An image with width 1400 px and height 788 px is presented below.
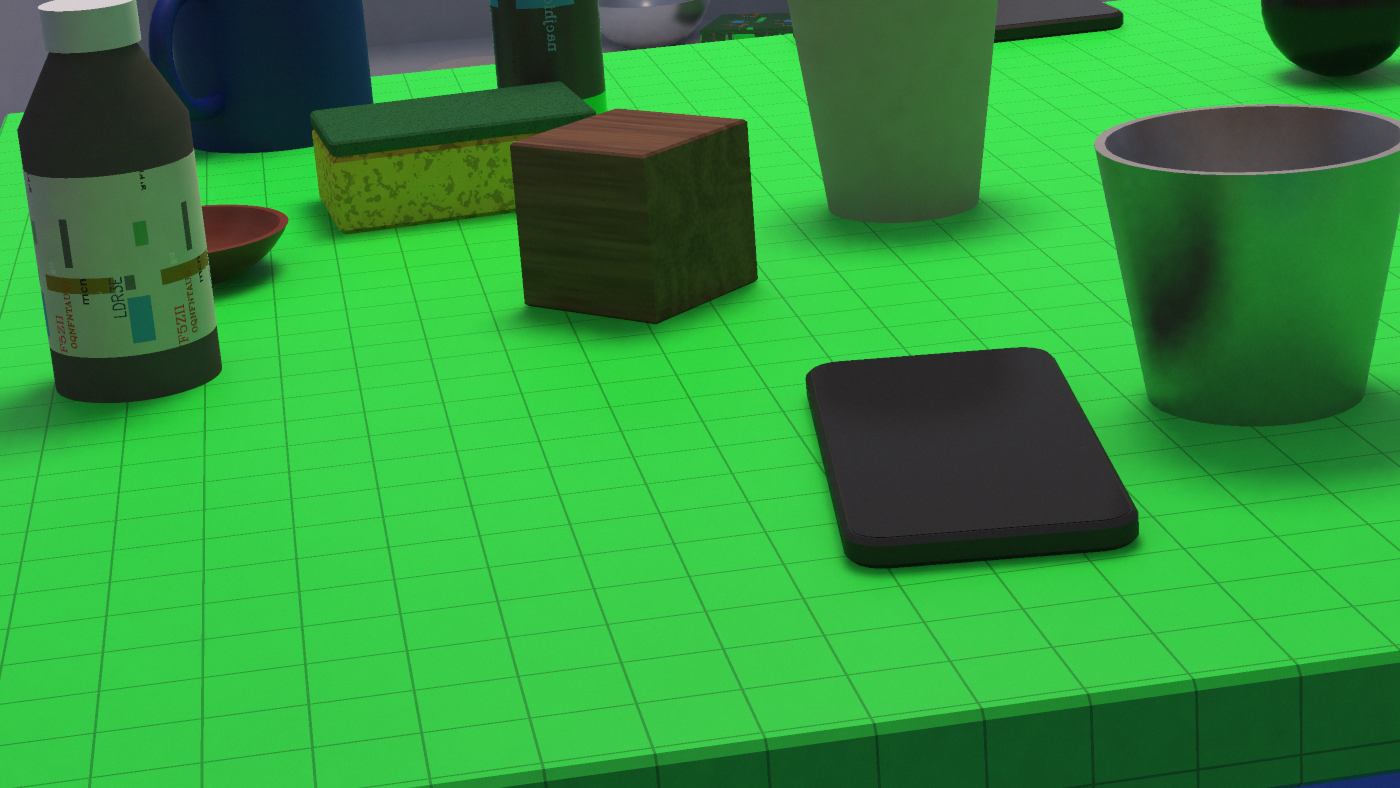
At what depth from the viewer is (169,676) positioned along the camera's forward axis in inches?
25.52

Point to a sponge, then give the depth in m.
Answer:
(431,154), 1.050 m

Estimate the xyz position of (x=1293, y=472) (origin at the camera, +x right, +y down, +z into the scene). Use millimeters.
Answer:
(157, 21, 726)

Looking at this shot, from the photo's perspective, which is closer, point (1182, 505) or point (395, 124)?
point (1182, 505)

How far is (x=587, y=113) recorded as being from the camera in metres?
1.061

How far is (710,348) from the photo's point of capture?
34.37 inches

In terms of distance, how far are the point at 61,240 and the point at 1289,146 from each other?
1.230 ft

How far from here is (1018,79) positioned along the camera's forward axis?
124.1 cm

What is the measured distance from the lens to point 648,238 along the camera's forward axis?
89.4 centimetres

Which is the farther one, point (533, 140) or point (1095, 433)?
point (533, 140)

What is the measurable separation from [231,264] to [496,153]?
4.98 inches

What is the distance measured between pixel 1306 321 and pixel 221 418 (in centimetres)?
32.7

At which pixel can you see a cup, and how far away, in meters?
(1254, 255), 0.739 meters

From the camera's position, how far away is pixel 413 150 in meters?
1.049

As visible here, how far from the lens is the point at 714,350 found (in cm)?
87.1

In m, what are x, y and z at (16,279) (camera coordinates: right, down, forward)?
(-0.255, -0.043, 1.022)

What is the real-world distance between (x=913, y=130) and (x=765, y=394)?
20.3 cm

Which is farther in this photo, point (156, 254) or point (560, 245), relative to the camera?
point (560, 245)

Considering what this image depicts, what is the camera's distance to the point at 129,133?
2.754 feet
